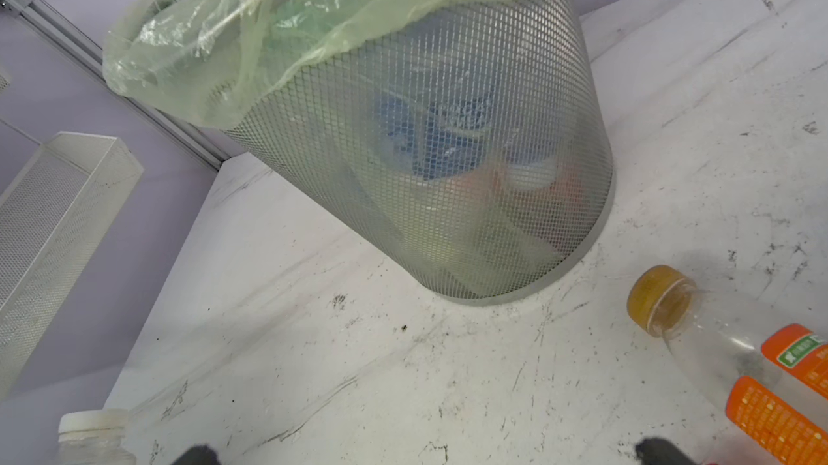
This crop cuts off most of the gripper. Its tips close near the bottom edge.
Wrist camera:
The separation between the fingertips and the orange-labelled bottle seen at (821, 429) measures 19.6 centimeters.
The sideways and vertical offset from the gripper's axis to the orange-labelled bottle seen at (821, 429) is 17.0 centimeters to the right and 7.3 centimeters down.
